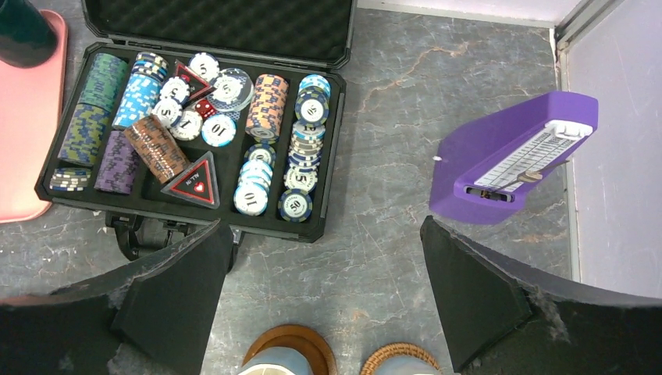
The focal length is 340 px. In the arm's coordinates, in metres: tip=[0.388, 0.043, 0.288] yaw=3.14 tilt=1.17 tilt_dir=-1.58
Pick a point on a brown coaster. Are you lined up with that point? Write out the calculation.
Brown coaster: pixel (293, 336)
Going straight down, the gripper lands at: (324, 264)
Gap right in the image ~ -0.036 m
Gap up in the image ~ -0.082 m
Image right, in the arm's axes = (cos(yaw), sin(yaw)) = (cos(3.14), sin(3.14)) = (-1.000, 0.002)
Image up, in the arm's axes = (-sin(yaw), cos(yaw)) = (-0.002, -1.000)
Move = gap right * image right + gap up * image up = -0.036 * (-1.000, 0.002) + (-0.082) * (-0.002, -1.000) = (0.036, 0.082) m
Target = tip + move = (0.388, 0.043) + (0.036, 0.082) = (0.424, 0.125) m
Distance to move = sqrt(0.036**2 + 0.082**2) = 0.090 m
Lined up (within 0.02 m)? 0.090 >= 0.02, so no
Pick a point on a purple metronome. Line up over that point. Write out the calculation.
Purple metronome: pixel (504, 150)
Going straight down, the gripper lands at: (324, 264)
Gap right in the image ~ 0.160 m
Gap up in the image ~ 0.089 m
Image right, in the arm's axes = (cos(yaw), sin(yaw)) = (cos(3.14), sin(3.14)) = (-1.000, 0.002)
Image up, in the arm's axes = (-sin(yaw), cos(yaw)) = (-0.002, -1.000)
Move = gap right * image right + gap up * image up = 0.160 * (-1.000, 0.002) + 0.089 * (-0.002, -1.000) = (-0.160, -0.089) m
Target = tip + move = (0.388, 0.043) + (-0.160, -0.089) = (0.228, -0.046) m
Distance to move = sqrt((-0.160)**2 + (-0.089)**2) = 0.183 m
Lined up to begin with (within 0.02 m)? 0.183 >= 0.02, so no
